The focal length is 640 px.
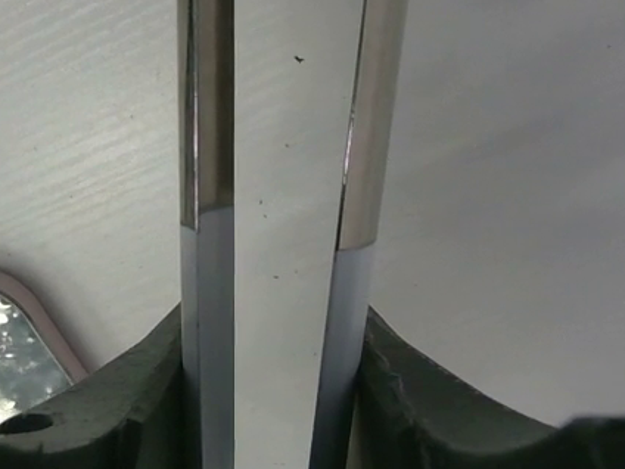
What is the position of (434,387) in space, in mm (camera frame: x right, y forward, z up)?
(17, 90, -21)

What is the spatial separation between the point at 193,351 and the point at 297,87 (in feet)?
0.292

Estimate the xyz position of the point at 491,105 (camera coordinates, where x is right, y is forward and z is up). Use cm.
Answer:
(4.7, 17.1, 3.4)

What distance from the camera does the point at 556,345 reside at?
0.211 meters

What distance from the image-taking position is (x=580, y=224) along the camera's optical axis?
190 millimetres

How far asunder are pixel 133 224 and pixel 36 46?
0.055 metres

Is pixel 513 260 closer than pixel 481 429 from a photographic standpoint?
No

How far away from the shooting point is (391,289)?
0.198 meters

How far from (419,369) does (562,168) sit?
0.107 meters

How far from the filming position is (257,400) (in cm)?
21.8

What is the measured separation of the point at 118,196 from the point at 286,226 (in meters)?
0.049

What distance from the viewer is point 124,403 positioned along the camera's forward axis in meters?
0.080

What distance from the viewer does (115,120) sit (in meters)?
0.168

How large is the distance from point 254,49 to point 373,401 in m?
0.104

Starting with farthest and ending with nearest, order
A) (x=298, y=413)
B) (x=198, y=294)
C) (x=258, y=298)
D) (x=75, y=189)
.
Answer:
(x=298, y=413) → (x=258, y=298) → (x=75, y=189) → (x=198, y=294)

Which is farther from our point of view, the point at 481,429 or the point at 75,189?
the point at 75,189

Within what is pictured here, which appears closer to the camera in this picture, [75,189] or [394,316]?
[75,189]

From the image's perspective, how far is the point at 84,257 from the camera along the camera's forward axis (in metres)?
0.188

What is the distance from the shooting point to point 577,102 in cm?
17.1

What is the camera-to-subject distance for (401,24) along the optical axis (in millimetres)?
159

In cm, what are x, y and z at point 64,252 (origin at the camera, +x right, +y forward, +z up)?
(-7.5, 18.7, -0.6)

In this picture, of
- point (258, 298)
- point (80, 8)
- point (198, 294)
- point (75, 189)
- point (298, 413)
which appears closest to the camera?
point (198, 294)

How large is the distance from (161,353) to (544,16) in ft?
0.408
